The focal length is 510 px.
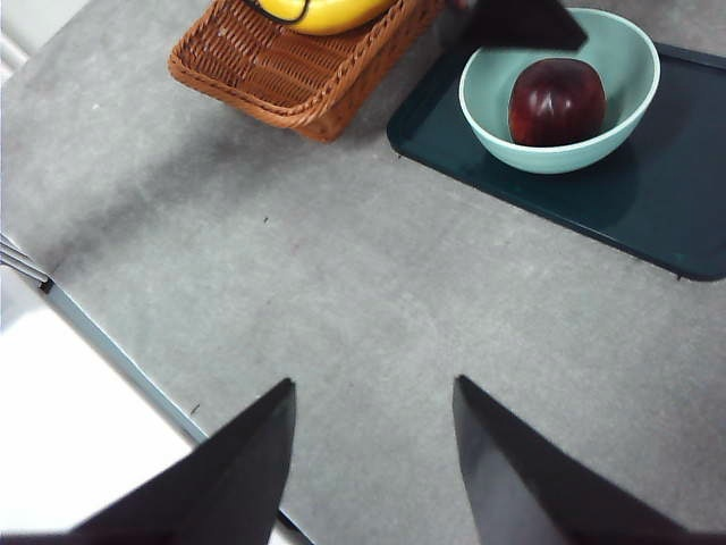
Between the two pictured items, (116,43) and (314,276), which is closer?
(314,276)

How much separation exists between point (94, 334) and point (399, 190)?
0.281 metres

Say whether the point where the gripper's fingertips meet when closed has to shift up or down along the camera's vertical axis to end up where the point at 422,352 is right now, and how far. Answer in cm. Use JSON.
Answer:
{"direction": "down", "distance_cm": 2.4}

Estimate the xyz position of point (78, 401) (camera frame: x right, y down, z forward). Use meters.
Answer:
(-0.229, 0.102, 0.402)

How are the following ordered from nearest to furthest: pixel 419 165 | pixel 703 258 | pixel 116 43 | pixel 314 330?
pixel 703 258, pixel 314 330, pixel 419 165, pixel 116 43

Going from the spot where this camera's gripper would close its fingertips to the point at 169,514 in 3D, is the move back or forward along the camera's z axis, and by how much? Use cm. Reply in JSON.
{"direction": "back", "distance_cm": 5.3}

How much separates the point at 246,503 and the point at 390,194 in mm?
328

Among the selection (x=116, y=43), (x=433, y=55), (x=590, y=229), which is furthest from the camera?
(x=116, y=43)

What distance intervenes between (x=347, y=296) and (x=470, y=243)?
95 millimetres

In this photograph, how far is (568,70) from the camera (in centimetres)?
32.4

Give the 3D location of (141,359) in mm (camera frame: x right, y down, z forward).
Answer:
(-180, 69, 401)

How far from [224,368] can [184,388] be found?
1.33 inches

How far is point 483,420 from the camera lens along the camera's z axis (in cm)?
9.7

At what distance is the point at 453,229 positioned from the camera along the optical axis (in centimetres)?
36.9

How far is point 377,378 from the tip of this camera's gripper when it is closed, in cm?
21.7

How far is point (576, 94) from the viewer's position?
0.319m

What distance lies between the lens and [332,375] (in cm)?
34.6

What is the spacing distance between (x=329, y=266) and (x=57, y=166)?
1.174 ft

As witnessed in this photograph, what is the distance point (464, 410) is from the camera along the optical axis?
106 millimetres

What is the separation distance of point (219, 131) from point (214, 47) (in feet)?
0.251

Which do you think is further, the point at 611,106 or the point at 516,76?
the point at 516,76

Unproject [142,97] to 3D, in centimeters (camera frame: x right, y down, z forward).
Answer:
(-24.7, -18.8, 55.4)

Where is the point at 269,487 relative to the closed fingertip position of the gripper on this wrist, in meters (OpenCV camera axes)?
(-0.021, 0.013, -0.023)

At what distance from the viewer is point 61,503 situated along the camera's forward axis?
0.366 metres

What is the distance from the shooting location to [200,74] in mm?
432

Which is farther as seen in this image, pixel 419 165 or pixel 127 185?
pixel 127 185

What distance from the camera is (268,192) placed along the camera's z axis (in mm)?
439
